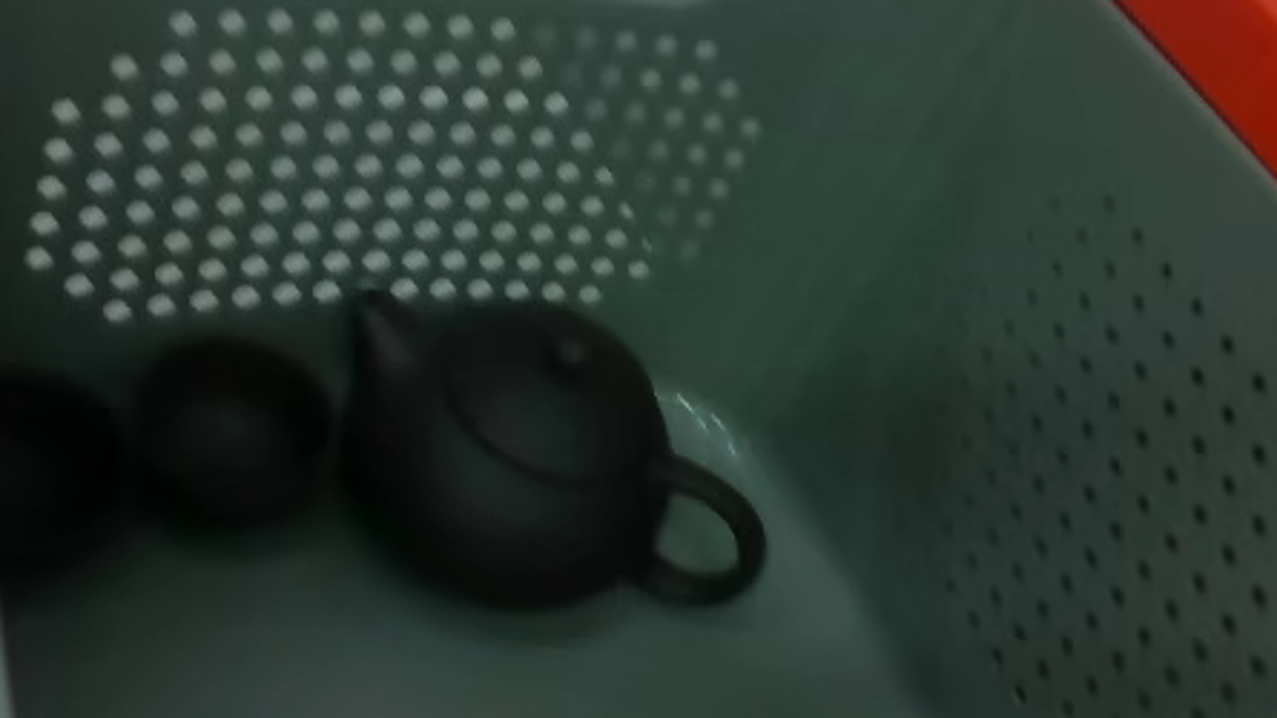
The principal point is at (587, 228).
[request] Find the dark teapot in the camera frame (x right, y down, z forward) and report its coordinates in centimeters.
[reply] (-1.6, 5.2, 38.7)
